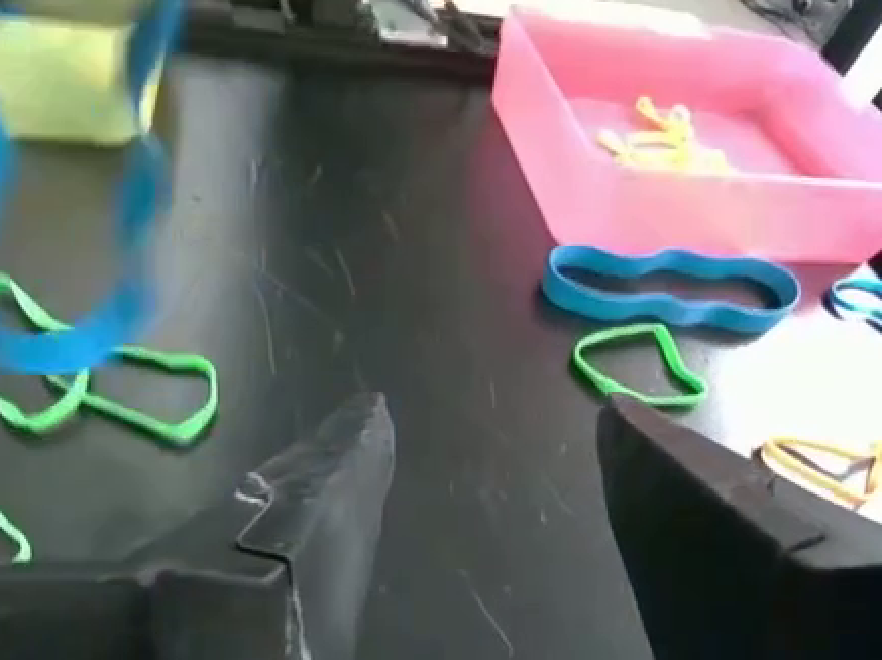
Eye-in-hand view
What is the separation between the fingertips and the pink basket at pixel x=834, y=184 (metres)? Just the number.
0.337
